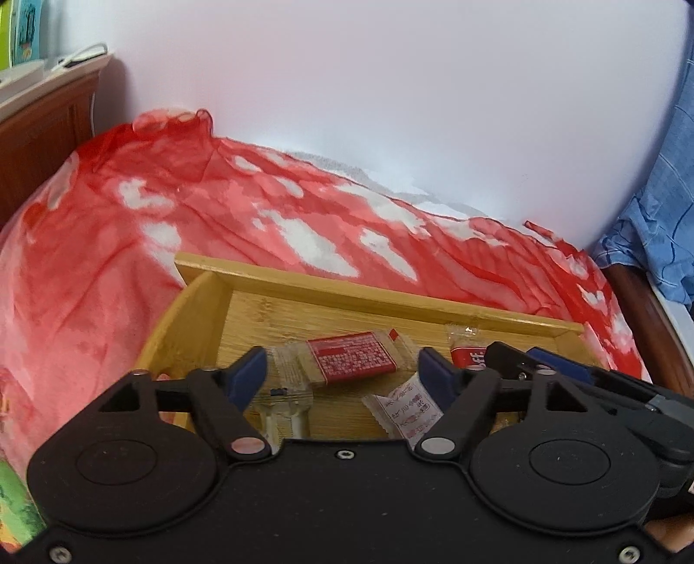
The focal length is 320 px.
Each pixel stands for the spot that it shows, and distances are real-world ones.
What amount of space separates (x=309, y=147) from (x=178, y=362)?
0.384 metres

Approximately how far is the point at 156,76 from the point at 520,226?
652 mm

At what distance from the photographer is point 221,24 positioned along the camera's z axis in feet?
1.030

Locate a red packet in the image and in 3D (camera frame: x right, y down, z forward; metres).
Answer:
(354, 358), at (0.005, 0.050, 0.188)

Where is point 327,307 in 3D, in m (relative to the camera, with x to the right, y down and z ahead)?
(-0.012, 0.023, 0.220)

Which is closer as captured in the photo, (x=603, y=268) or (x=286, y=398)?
(x=286, y=398)

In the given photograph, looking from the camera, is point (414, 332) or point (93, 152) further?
point (93, 152)

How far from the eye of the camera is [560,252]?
1.521ft

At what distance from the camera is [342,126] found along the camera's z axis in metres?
0.427

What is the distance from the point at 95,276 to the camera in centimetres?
18.7

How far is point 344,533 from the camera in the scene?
0.038m

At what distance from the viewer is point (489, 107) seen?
39.0 centimetres

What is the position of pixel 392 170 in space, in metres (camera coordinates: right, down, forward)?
(0.072, -0.157, 0.471)

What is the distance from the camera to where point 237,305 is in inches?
7.95

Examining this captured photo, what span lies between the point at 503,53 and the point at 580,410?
0.456 metres

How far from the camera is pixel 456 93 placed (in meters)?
0.383

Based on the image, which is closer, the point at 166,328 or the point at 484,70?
the point at 166,328

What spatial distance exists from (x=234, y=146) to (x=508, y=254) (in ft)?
1.283
